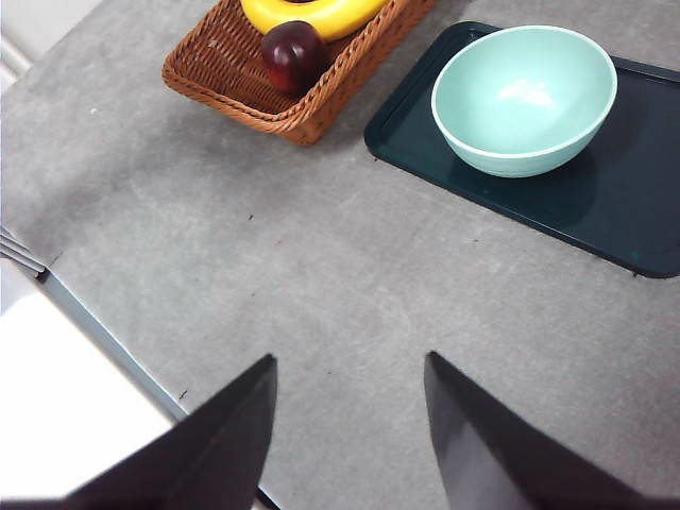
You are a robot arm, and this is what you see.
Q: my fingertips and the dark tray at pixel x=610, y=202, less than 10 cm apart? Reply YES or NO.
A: NO
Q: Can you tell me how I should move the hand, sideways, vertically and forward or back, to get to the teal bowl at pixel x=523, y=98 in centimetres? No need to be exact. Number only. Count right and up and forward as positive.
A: 14, 5, 30
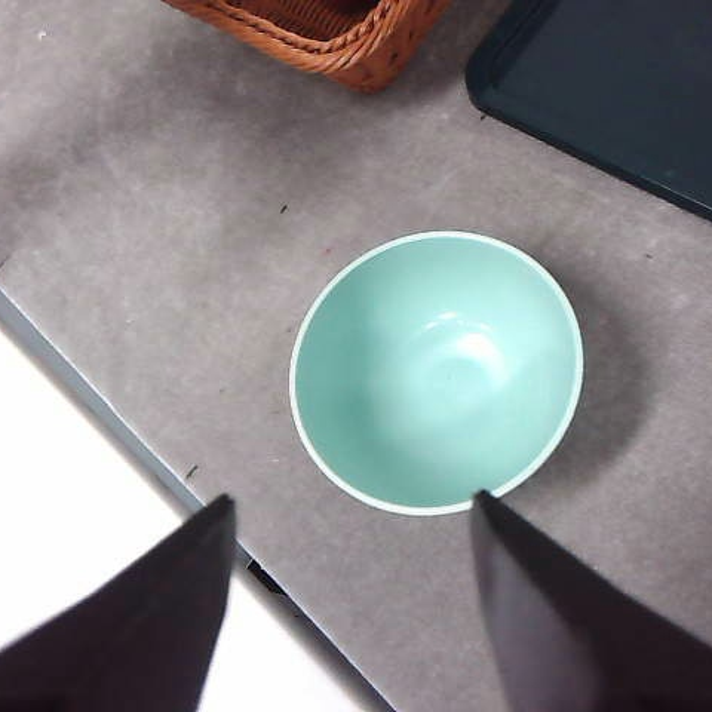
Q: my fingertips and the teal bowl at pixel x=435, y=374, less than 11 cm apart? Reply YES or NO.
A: NO
